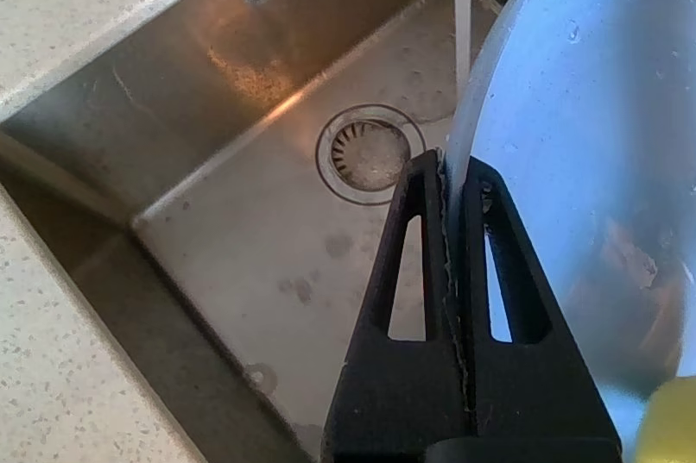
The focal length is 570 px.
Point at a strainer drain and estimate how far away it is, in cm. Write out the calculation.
Position in the image: (370, 140)
Endpoints: (336, 193), (394, 109)
Size in the image = sqrt((394 - 336)^2 + (193 - 109)^2) = 102 px
Physical size: about 11.5 cm
Depth = focal length * physical size / size in the image = 570 * 11.5 / 102 = 64.3 cm
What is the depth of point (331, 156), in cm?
60.5
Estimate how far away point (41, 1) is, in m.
0.410
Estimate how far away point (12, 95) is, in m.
0.386
